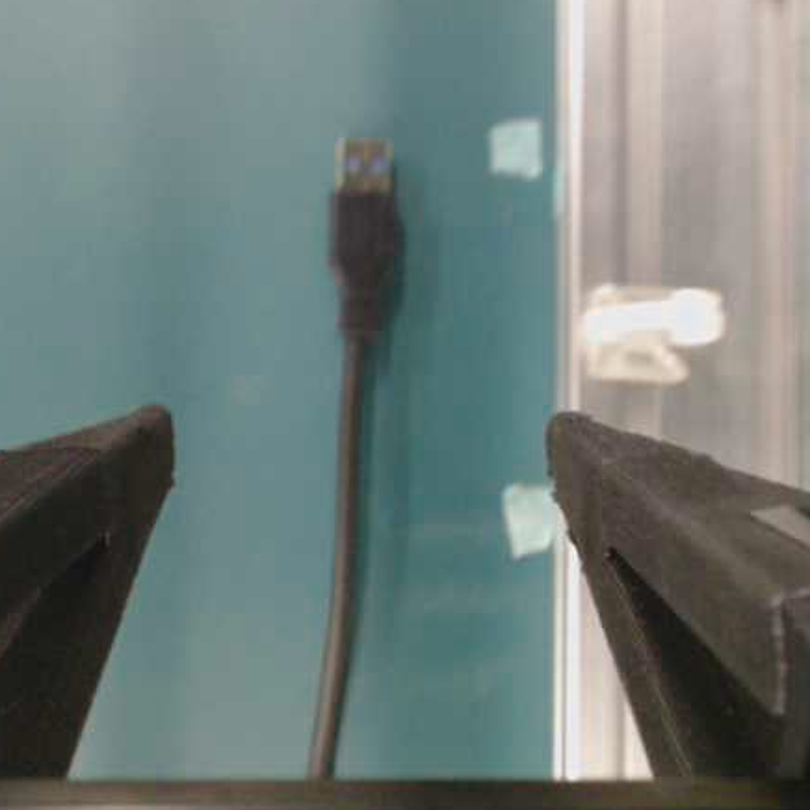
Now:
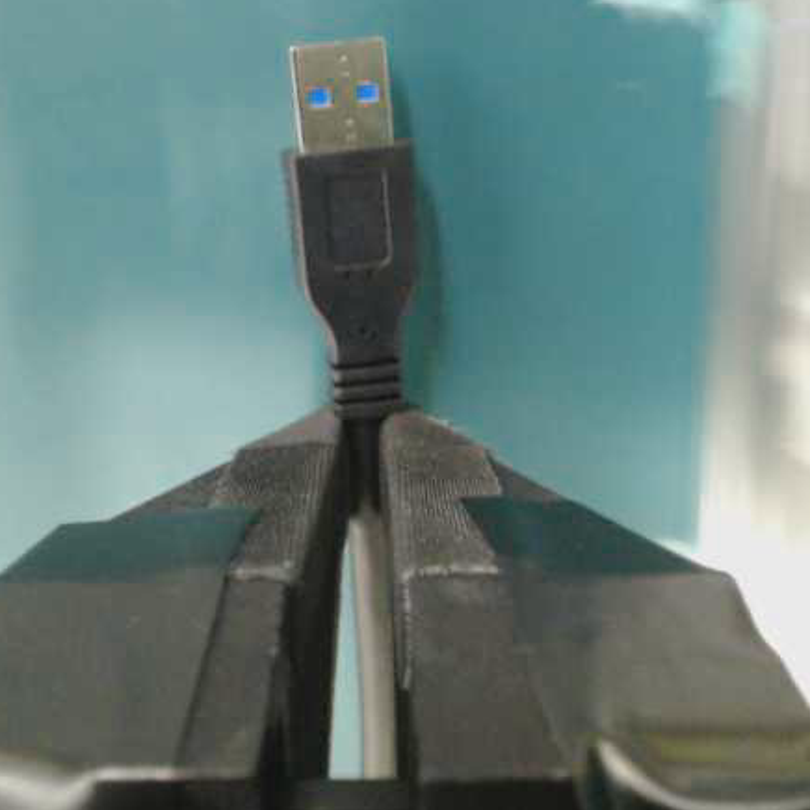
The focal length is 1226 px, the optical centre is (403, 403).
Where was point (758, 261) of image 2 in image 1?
[566, 283]
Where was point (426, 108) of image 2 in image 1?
[398, 217]
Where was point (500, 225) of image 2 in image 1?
[435, 285]
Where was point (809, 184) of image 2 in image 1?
[589, 240]
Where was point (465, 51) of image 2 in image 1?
[421, 189]
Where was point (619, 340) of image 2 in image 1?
[500, 358]
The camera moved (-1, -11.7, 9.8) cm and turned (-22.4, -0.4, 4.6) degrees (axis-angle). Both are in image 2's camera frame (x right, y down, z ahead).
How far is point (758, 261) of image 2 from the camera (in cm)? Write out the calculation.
Same point in image 1: (566, 283)
Lens distortion: small
Without the rotation = (566, 283) rotated by (22.4, 0.4, -4.6) degrees = (564, -264)
Disparity in y = -264 − 261 = -525 px
Pixels from centre = -264 − 403 = -667 px
Depth = (focal length × move down − pixels from centre × move ahead) ÷ disparity = (1226 × (-11.7) − (-667) × 9.8) ÷ (-525) = (-14344.2 − (-6536.6)) ÷ (-525) = -7807.6 ÷ (-525) = 14.9 cm
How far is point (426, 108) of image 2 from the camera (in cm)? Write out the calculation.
Same point in image 1: (398, 217)
Lens distortion: small
Without the rotation = (398, 217) rotated by (22.4, 0.4, -4.6) degrees = (368, -333)
Disparity in y = -333 − 108 = -441 px
Pixels from centre = -333 − 403 = -736 px
Depth = (focal length × move down − pixels from centre × move ahead) ÷ disparity = (1226 × (-11.7) − (-736) × 9.8) ÷ (-441) = (-14344.2 − (-7212.8)) ÷ (-441) = -7131.4 ÷ (-441) = 16.2 cm
